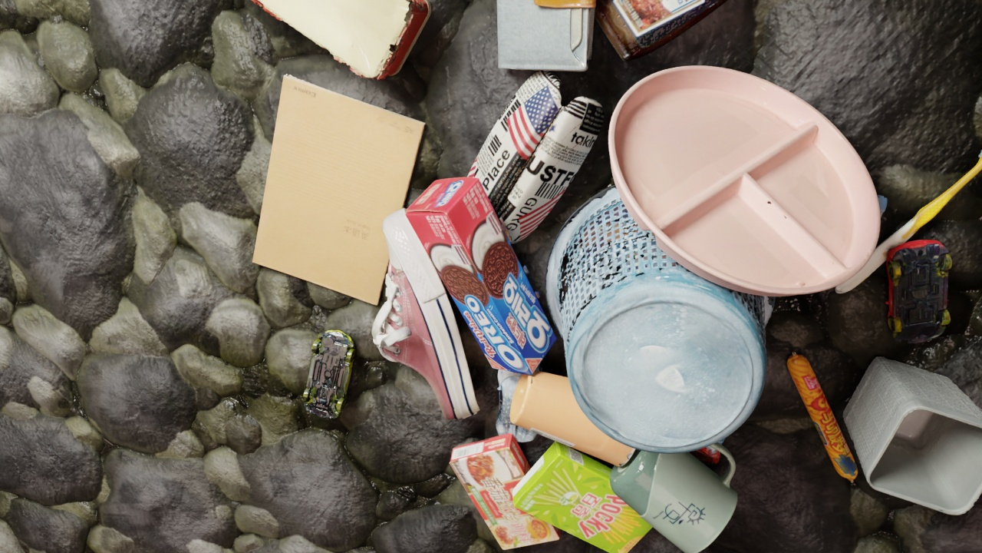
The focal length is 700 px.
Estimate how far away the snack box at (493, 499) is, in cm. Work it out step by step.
Edge pixels: (478, 441), (525, 546)
Physical size ≈ 13.3 cm
Apparent size = √((525 − 478)² + (546 − 441)²) = 115 px
Distance from the camera = focal length × physical size / apparent size = 700 × 13.3 / 115 = 81.0 cm
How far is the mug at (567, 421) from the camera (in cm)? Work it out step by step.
Edge pixels: (511, 401), (634, 451)
Physical size ≈ 13.7 cm
Apparent size = √((634 − 511)² + (451 − 401)²) = 133 px
Distance from the camera = focal length × physical size / apparent size = 700 × 13.7 / 133 = 72.1 cm
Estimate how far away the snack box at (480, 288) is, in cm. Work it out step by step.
Edge pixels: (435, 181), (536, 370)
Physical size ≈ 20.7 cm
Apparent size = √((536 − 435)² + (370 − 181)²) = 214 px
Distance from the camera = focal length × physical size / apparent size = 700 × 20.7 / 214 = 67.7 cm
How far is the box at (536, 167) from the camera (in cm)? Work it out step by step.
Edge pixels: (596, 101), (508, 237)
Physical size ≈ 15.5 cm
Apparent size = √((596 − 508)² + (237 − 101)²) = 162 px
Distance from the camera = focal length × physical size / apparent size = 700 × 15.5 / 162 = 67.0 cm
